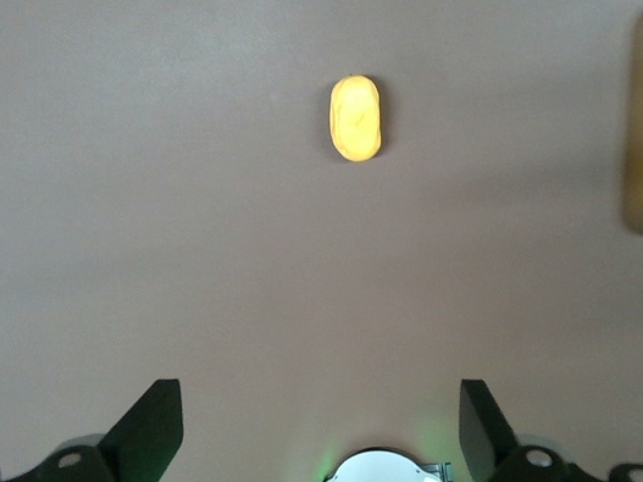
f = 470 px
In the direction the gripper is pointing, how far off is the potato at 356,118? 34.8 cm
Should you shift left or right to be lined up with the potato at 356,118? Right
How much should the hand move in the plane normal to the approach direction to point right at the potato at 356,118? Right by 1.5 cm, up by 15.1 cm
